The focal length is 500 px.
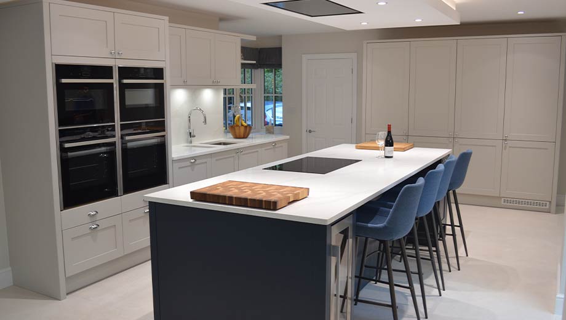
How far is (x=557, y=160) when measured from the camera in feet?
20.4

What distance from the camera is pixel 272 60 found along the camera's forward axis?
8.56 meters

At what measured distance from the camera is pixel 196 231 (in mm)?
2885

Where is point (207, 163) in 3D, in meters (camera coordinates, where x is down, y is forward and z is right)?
(0.04, 5.25, -0.79)

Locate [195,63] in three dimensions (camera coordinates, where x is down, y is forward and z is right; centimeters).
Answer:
(-105, 551, -95)

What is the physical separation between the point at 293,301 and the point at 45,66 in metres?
2.38

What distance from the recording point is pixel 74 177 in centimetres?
379

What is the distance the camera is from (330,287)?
2.58m

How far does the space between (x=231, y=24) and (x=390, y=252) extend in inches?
162

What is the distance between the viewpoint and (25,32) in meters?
3.60

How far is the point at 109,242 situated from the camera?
4.11 meters

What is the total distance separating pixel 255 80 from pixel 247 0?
550 centimetres

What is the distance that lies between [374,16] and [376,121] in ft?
9.10

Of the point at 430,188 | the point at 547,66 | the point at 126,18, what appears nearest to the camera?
the point at 430,188

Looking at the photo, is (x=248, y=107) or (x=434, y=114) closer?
(x=434, y=114)

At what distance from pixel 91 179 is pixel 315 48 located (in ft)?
16.4

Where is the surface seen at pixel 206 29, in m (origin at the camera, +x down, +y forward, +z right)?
(-1.45, 5.62, -0.85)

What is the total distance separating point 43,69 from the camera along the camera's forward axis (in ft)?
11.6

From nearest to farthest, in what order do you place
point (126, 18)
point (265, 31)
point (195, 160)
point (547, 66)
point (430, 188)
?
point (430, 188)
point (126, 18)
point (195, 160)
point (547, 66)
point (265, 31)

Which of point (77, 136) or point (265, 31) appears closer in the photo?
point (77, 136)

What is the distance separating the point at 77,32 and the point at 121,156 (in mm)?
1037

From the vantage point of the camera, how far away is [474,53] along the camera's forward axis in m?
6.42

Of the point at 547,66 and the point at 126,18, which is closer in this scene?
the point at 126,18
